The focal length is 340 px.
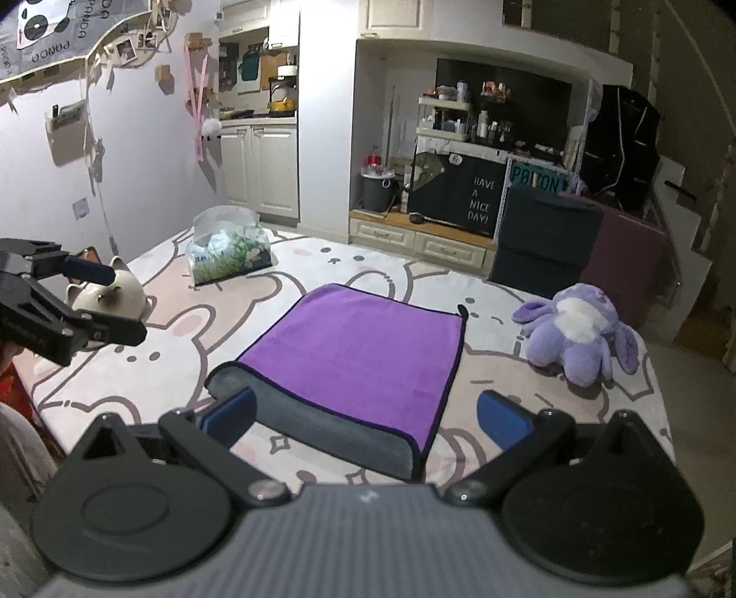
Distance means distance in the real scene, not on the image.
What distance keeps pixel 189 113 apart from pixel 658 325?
295.0cm

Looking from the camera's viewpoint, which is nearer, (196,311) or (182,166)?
(196,311)

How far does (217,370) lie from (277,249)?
0.424 metres

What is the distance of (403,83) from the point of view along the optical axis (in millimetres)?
2136

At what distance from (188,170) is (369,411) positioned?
3.903ft

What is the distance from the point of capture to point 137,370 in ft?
1.461

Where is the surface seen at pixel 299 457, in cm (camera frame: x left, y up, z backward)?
(8.0, -16.8, -36.8)

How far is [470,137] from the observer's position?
6.277 feet

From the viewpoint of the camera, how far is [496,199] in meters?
1.988

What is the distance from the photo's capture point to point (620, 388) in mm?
459

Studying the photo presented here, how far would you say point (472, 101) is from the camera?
71.31 inches

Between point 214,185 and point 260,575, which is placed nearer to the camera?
point 260,575

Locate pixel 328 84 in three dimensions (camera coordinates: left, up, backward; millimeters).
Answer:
(266, 1518, -1903)

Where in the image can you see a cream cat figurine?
[107,292]

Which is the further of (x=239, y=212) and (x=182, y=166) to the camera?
(x=182, y=166)

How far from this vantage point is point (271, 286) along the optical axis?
0.654 meters

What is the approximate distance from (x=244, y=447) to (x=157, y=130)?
1130mm

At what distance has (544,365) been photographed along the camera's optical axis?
0.480 metres
